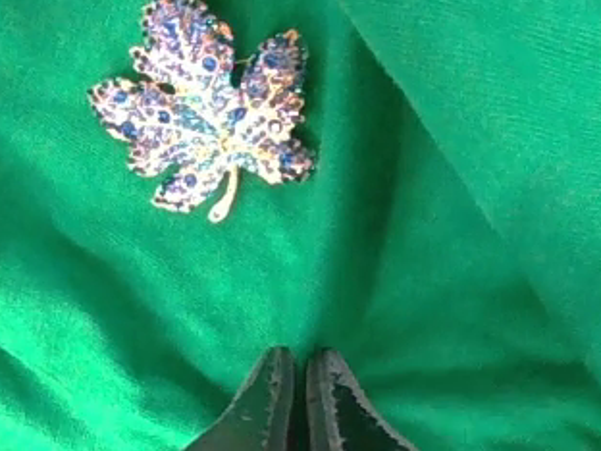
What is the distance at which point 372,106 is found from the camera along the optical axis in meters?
0.139

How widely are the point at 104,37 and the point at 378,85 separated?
0.050m

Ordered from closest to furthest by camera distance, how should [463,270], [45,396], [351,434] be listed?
[351,434] < [463,270] < [45,396]

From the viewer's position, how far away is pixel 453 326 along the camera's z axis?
0.469ft

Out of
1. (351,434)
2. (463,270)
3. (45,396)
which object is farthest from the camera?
(45,396)

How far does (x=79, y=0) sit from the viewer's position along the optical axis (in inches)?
5.90

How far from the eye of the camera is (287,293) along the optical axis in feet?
0.487

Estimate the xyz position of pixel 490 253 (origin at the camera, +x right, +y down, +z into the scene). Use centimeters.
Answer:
(3.2, 0.5, 13.9)

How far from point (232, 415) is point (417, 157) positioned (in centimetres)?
5.7

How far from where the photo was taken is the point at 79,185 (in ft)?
0.511

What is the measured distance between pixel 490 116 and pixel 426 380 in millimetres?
54

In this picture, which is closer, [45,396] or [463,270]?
[463,270]

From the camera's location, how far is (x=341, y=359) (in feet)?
0.452

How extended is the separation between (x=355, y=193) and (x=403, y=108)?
16 millimetres

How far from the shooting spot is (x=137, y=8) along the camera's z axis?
147mm

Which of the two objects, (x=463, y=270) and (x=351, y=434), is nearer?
(x=351, y=434)

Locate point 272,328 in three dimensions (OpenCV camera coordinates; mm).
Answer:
(-5, 19, 150)

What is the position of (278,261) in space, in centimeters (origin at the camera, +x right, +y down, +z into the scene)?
(-0.4, 0.6, 14.8)

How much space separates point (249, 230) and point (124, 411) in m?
0.042

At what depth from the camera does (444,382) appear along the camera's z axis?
5.71 inches

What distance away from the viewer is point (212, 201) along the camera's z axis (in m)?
0.150

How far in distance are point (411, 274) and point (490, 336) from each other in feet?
0.056
